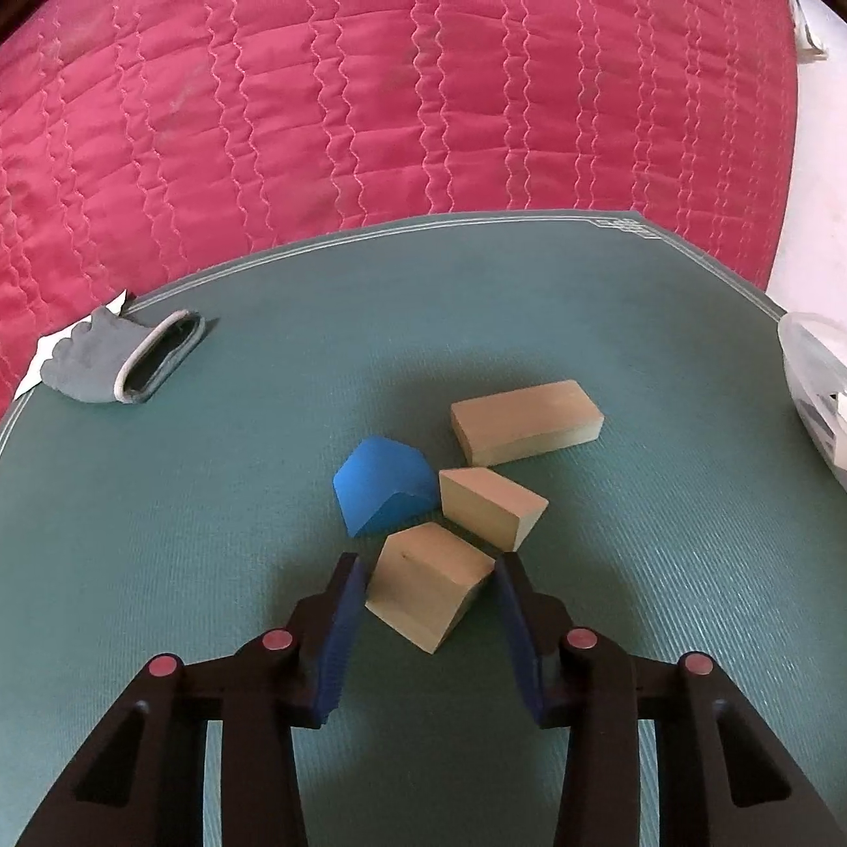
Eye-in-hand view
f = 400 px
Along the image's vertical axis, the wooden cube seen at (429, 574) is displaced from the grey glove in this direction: down.
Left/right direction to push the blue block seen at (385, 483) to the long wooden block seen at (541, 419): right.
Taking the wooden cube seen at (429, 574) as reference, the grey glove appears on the left side in the photo.
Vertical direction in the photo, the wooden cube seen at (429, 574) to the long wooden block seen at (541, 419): up.
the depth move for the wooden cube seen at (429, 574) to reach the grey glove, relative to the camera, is farther
